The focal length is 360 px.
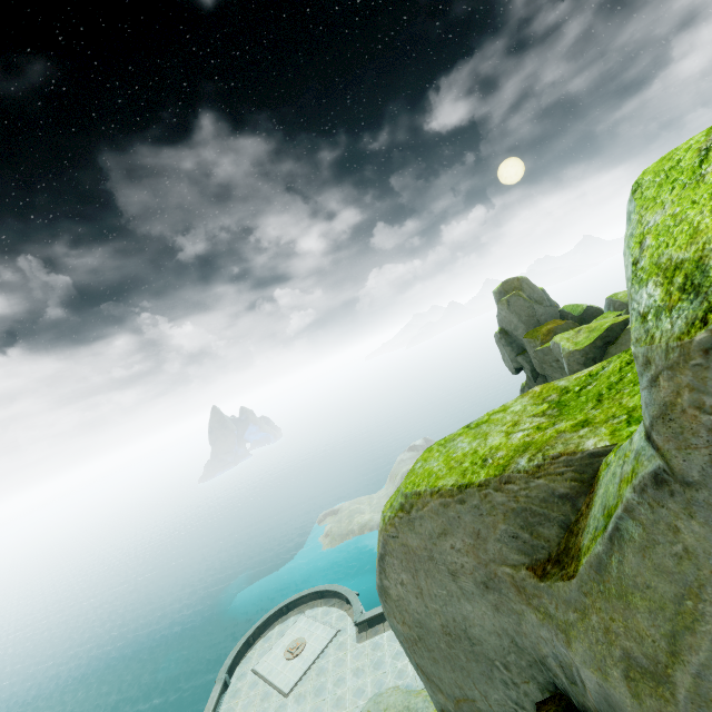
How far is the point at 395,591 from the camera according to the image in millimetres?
2646

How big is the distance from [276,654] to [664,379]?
38.7 m

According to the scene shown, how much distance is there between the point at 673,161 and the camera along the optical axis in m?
1.68

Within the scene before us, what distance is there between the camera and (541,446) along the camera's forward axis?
6.43ft

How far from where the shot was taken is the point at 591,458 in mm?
1671

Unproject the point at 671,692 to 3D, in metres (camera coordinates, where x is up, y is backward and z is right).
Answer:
(-1.12, -1.18, 1.05)

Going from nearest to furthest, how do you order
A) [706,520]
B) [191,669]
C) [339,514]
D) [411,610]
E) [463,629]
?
[706,520] < [463,629] < [411,610] < [191,669] < [339,514]

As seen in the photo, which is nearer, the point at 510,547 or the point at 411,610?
the point at 510,547

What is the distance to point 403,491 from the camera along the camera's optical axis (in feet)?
8.40

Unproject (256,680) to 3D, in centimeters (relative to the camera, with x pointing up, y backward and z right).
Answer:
(-2563, -2814, -787)

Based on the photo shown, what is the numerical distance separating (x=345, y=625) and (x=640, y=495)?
36.0m

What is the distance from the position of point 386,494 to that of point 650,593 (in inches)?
3091

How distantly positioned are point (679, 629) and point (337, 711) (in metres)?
30.8

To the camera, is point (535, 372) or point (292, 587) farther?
point (292, 587)

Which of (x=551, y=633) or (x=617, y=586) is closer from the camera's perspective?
(x=617, y=586)

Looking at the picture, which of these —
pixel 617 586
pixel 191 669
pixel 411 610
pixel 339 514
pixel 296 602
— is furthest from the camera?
pixel 339 514

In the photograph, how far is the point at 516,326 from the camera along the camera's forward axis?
907 inches

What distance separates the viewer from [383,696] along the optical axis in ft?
72.2

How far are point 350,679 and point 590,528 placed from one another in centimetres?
3162

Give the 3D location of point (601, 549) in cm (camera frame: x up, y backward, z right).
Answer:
(-78, -143, 99)

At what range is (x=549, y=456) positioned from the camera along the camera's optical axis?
183 centimetres

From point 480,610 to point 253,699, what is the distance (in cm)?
3527

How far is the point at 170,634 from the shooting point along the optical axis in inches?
2783
